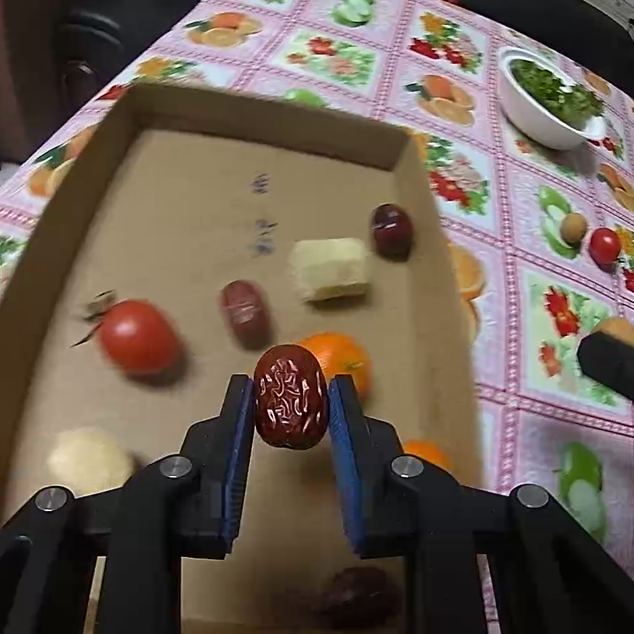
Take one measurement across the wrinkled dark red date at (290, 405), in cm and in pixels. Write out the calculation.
Physical size ≈ 3.1 cm
Edges: (289, 345), (292, 448)
Size in pixels = √((292 − 289)² + (448 − 345)²) = 103 px
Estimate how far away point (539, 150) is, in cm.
36.6
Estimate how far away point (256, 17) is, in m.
0.408
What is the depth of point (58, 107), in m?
1.208
